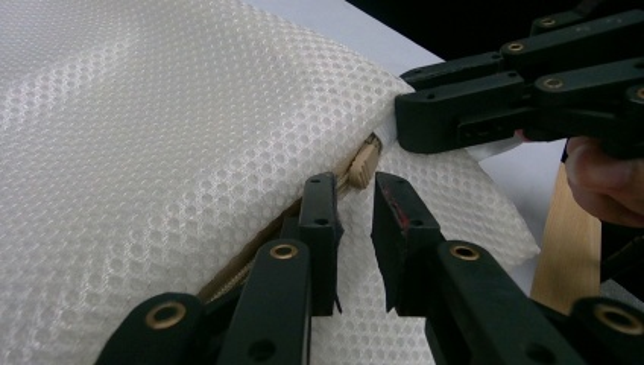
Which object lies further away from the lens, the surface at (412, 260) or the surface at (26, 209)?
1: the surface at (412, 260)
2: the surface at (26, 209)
2
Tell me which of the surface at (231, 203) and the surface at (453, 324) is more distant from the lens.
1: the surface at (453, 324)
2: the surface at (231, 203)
2
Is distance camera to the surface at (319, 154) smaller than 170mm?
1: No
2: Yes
2
